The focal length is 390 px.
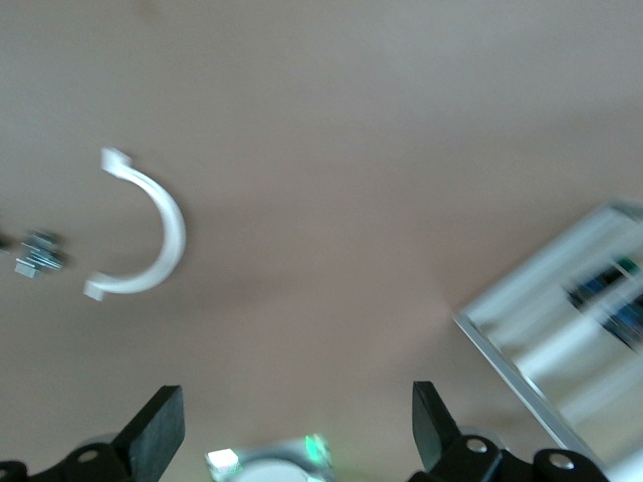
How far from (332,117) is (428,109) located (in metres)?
0.121

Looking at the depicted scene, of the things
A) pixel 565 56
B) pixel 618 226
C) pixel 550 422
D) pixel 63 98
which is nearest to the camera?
pixel 550 422

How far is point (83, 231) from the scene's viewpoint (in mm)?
497

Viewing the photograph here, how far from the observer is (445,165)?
20.00 inches

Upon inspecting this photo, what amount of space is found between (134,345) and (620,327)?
1.983 ft

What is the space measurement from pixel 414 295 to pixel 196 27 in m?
0.441

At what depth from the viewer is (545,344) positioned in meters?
0.428

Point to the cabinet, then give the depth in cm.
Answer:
[563, 331], 42.5 cm

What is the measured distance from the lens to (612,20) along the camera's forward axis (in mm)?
468

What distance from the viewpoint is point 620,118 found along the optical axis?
0.506 m

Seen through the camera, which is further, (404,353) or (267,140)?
(404,353)

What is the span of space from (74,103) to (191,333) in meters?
0.326

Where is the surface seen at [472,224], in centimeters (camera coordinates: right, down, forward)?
(20.5, -2.9, 53.7)

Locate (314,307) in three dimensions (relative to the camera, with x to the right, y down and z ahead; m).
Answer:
(-0.014, 0.089, 0.559)

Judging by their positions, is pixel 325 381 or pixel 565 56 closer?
pixel 565 56

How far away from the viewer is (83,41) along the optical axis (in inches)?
16.95

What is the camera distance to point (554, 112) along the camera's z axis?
1.631 ft

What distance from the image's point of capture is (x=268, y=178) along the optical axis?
495 millimetres
